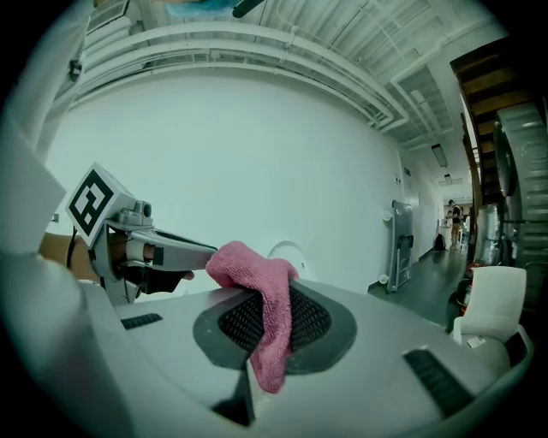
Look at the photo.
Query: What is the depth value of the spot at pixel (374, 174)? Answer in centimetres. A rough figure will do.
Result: 134
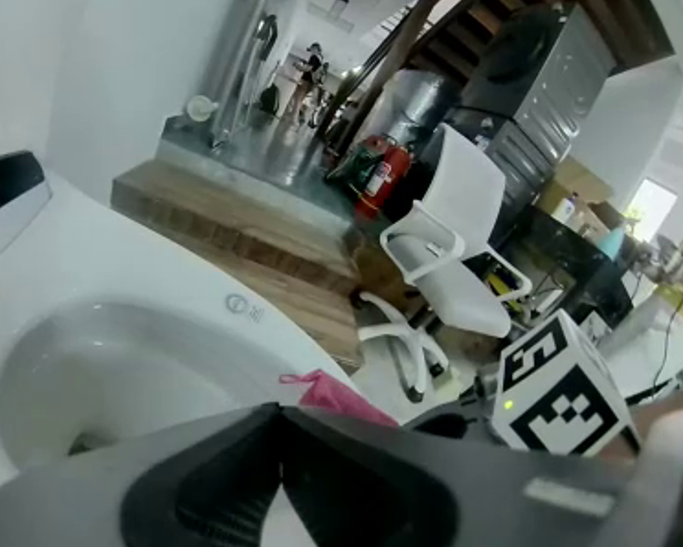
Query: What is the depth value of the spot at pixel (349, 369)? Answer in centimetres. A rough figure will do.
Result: 93
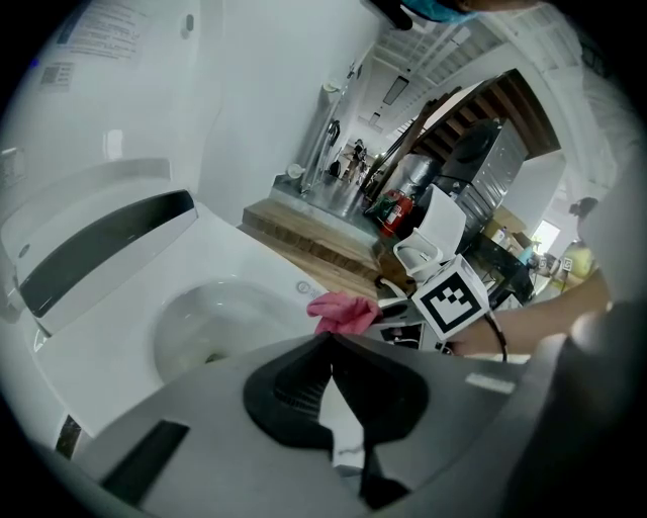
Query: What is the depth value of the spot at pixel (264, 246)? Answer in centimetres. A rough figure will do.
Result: 31
